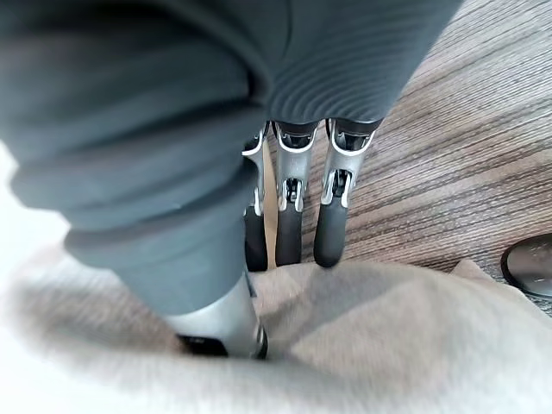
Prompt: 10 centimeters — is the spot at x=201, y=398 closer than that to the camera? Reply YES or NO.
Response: YES

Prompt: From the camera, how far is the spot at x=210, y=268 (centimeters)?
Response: 6.3

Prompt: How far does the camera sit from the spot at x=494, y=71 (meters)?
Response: 0.471

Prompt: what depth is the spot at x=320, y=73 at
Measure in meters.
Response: 0.066

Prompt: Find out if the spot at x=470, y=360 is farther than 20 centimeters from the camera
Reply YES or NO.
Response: NO

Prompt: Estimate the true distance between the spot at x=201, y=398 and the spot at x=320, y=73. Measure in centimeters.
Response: 8.3

